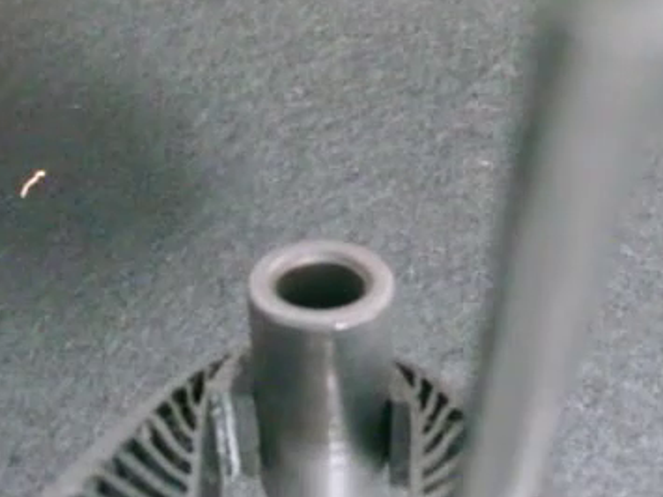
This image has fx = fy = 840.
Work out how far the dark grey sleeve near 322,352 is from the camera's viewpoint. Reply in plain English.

Seen from the camera, the dark grey sleeve near 322,352 lies at a depth of 0.107m.

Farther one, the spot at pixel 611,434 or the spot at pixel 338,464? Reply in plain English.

Of the spot at pixel 611,434 and the spot at pixel 338,464, the one sitting further away is the spot at pixel 611,434.

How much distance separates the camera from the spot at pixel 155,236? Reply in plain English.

The estimated depth of the spot at pixel 155,236 from the camera is 0.194m.

